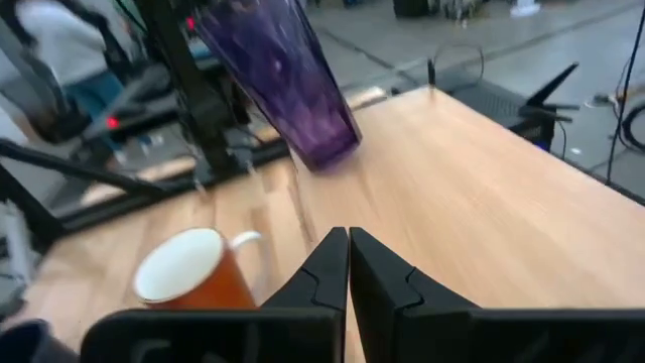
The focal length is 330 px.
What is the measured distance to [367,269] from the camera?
0.263 ft

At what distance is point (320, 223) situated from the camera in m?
0.259

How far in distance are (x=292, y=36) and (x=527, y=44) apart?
3287 millimetres

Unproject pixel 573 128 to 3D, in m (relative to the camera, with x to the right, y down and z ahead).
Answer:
(1.370, -0.297, 1.745)

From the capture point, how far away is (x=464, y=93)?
104.7 centimetres

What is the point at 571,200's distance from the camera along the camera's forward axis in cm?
21.9

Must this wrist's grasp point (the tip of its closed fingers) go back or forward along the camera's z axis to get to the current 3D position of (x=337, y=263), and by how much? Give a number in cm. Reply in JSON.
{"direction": "back", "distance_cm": 3.2}

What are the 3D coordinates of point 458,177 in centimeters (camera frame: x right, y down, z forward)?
(11.2, -0.5, 26.4)

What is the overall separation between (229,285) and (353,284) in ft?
0.825

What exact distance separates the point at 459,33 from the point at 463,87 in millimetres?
2856

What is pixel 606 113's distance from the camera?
5.805 ft

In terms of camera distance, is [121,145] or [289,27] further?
[121,145]

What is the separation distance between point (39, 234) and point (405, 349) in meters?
0.775

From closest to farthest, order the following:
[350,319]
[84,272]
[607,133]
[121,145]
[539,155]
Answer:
[539,155], [350,319], [84,272], [121,145], [607,133]

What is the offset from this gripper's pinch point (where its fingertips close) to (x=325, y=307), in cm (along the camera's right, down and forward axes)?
(-1.0, 0.4, -5.1)

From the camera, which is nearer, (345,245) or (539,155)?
(345,245)

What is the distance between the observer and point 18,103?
2.981m

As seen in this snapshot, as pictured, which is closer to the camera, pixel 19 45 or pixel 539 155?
pixel 539 155

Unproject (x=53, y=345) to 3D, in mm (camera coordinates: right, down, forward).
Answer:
(-268, 163, 328)

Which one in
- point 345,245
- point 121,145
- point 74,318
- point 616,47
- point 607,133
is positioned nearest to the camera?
point 345,245

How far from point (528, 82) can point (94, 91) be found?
3461 millimetres

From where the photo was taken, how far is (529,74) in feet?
7.741

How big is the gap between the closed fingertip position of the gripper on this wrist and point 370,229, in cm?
13.4

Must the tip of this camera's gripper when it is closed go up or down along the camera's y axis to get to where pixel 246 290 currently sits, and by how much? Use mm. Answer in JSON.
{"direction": "down", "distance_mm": 97}

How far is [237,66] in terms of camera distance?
0.281m

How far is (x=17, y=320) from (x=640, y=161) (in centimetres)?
213.4

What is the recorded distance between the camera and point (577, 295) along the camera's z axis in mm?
167
